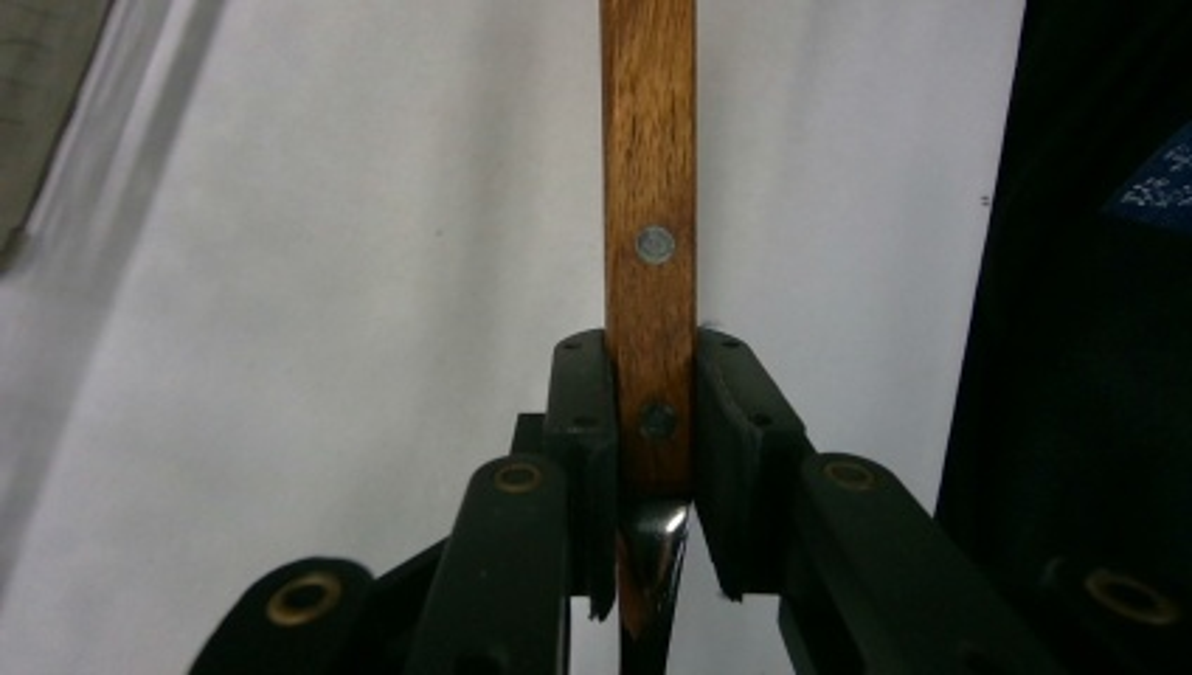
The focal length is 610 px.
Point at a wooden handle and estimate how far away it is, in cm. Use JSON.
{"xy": [659, 381], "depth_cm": 8.5}
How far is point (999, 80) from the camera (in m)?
0.174
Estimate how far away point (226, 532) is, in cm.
14.6
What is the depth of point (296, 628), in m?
0.052
